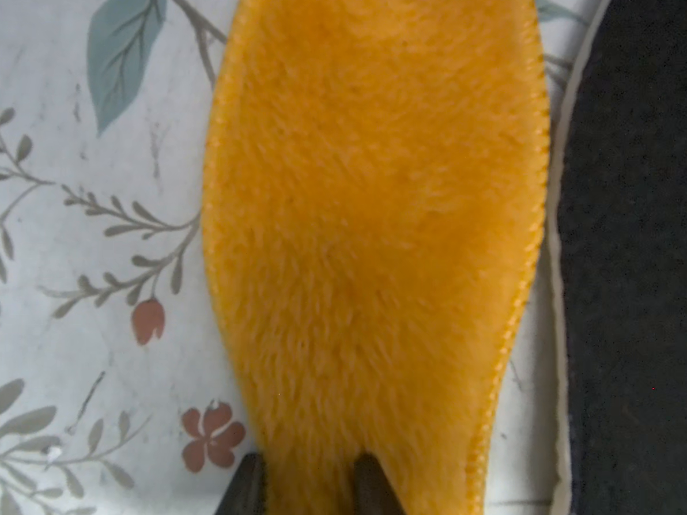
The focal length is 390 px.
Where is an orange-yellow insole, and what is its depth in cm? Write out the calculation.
Pixel: (373, 181)
Endpoints: (204, 254), (536, 254)
Apparent span = 536 - 204 = 332 px
Real span ≈ 8.0 cm
Distance = focal length · real span / apparent span = 390 · 8.0 / 332 = 9.4 cm
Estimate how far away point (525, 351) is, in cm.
10.0
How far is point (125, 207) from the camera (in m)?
0.092
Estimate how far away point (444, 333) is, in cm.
9.3
